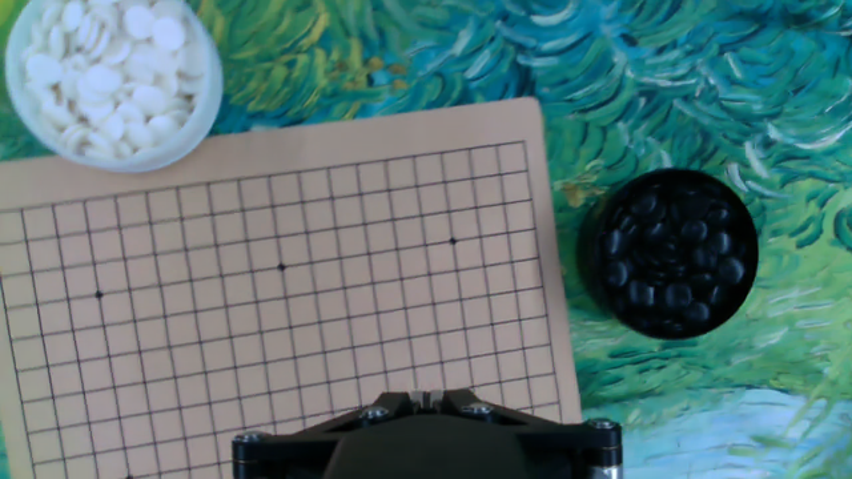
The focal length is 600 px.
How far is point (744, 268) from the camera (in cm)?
46.6
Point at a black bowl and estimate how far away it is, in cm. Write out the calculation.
Location: (667, 253)
Edges: (599, 305), (745, 205)
Size in the image = sqrt((745 - 599)^2 + (305 - 205)^2) = 177 px
Real size: about 13.5 cm
Depth = focal length * real size / size in the image = 600 * 13.5 / 177 = 45.8 cm
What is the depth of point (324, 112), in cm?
47.2
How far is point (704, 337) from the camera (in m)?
0.51
